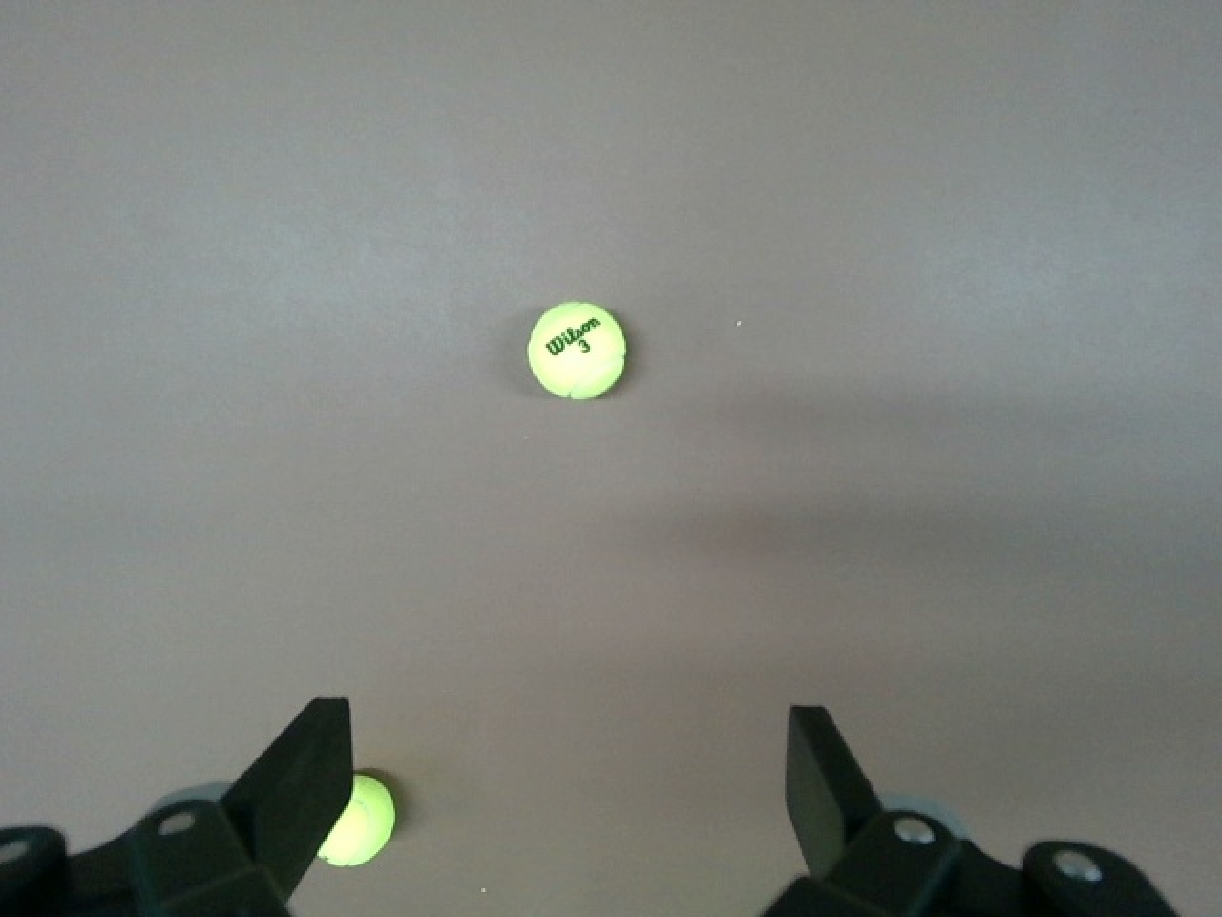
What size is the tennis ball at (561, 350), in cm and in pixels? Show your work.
Real span ≈ 6.8 cm
Opposite edges: (527, 350), (625, 350)
Apparent span = 625 − 527 = 98 px
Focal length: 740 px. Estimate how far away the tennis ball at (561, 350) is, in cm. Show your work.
Distance = focal length × real span ÷ apparent span = 740 × 6.8 ÷ 98 = 51.3 cm
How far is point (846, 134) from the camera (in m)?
0.537
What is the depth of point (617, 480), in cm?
58.2
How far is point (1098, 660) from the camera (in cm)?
60.8
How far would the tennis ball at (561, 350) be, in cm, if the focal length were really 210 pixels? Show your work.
Distance = focal length × real span ÷ apparent span = 210 × 6.8 ÷ 98 = 14.6 cm
